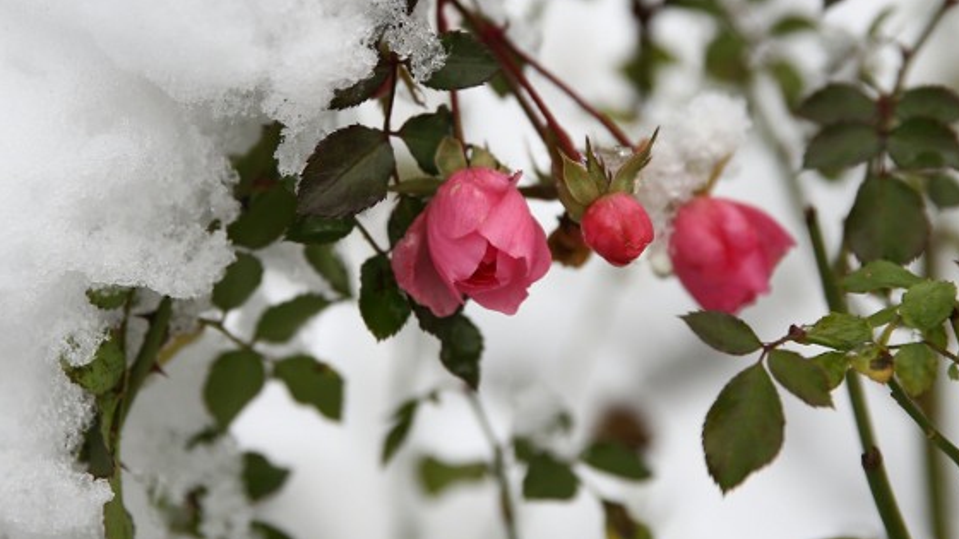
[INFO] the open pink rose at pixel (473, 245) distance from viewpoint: 0.360 m
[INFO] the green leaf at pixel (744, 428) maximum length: 0.030 m
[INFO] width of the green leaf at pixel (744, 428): 0.018 m
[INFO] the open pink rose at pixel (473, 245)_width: 0.032 m
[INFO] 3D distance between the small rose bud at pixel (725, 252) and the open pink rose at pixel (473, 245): 0.078 m
